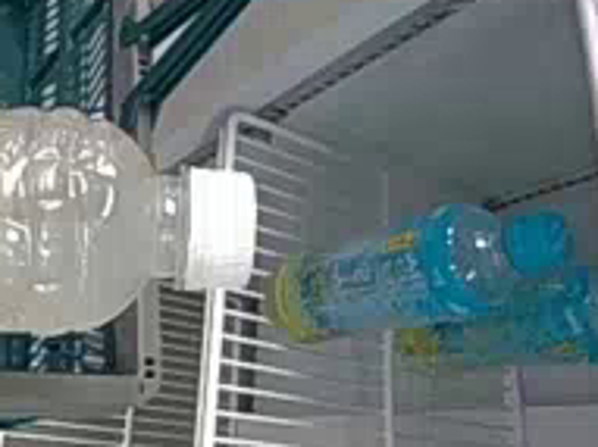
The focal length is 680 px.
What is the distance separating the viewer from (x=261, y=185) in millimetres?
574

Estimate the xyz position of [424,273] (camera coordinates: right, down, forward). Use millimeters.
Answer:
(67, 27, 386)

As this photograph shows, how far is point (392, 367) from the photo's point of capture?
0.567m

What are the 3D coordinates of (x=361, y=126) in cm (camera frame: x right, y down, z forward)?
(4.9, -8.0, 56.2)

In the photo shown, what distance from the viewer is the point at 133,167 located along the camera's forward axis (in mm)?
161

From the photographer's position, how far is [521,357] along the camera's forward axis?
1.614 feet

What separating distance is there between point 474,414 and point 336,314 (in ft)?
0.899

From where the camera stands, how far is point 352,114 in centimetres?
54.2

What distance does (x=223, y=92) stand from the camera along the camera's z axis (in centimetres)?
51.1

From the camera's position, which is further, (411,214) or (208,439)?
(411,214)

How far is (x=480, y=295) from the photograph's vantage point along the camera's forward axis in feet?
1.254

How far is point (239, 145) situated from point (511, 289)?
24.9 cm

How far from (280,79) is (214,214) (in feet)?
1.129

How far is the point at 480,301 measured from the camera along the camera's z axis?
38.5 centimetres

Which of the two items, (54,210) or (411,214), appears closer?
(54,210)

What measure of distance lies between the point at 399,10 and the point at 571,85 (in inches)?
6.04

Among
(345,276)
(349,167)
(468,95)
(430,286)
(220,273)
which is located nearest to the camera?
(220,273)

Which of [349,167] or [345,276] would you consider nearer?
[345,276]

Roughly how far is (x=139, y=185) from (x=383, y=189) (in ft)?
1.642

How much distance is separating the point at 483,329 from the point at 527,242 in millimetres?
154

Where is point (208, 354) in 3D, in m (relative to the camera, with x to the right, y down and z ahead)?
(-0.061, 0.087, 0.450)

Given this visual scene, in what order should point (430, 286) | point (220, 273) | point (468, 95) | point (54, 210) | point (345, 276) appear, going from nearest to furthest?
1. point (54, 210)
2. point (220, 273)
3. point (430, 286)
4. point (345, 276)
5. point (468, 95)

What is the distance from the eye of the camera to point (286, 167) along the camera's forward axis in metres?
0.589
